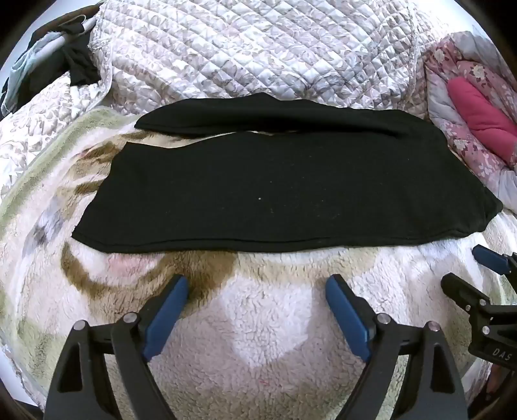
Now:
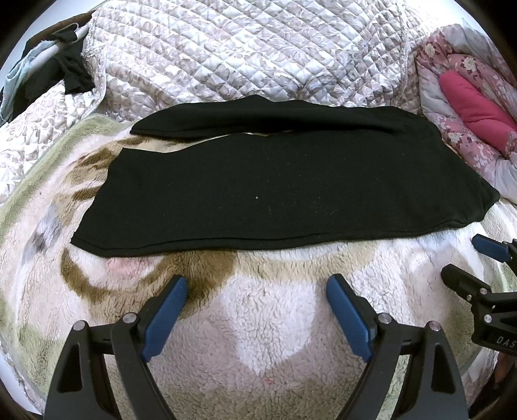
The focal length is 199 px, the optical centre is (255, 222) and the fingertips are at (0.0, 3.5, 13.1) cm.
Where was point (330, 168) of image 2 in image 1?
[336, 171]
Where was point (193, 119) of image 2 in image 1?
[198, 115]
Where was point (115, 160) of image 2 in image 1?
[118, 154]
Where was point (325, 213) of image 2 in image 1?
[327, 217]
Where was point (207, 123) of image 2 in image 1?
[213, 120]
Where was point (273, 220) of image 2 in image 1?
[274, 223]
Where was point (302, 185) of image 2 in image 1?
[308, 187]
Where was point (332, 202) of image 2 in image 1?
[336, 205]
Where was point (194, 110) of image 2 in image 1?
[199, 105]
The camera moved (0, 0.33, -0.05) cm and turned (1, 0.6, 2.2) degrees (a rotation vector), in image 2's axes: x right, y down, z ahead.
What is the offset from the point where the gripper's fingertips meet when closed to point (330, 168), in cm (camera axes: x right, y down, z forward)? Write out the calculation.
Same point in image 1: (336, 171)
Lens distortion: small
Without the rotation = (336, 171) rotated by (-1, -0.6, -2.2) degrees = (331, 172)
Shift in y = 172 - 168 = 4 px, too small to triangulate
Estimated depth ≈ 18.1 cm
Right of the camera ≈ 7.4 cm
Down from the camera ≈ -5.2 cm
From the fingertips = (right, down, depth) - fingertips = (7.4, -5.2, 18.1) - (0.0, 3.5, 13.1) = (7.4, -8.7, 5.0) cm
Between the fingers? no
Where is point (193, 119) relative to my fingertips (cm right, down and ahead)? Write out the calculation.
Same point in image 1: (198, 115)
Lens distortion: too large to triangulate
Estimated depth ≈ 24.7 cm
Right of the camera ≈ -8.9 cm
Down from the camera ≈ -14.6 cm
From the fingertips = (right, down, depth) - fingertips = (-8.9, -14.6, 24.7) - (0.0, 3.5, 13.1) = (-8.9, -18.1, 11.6) cm
Between the fingers? no
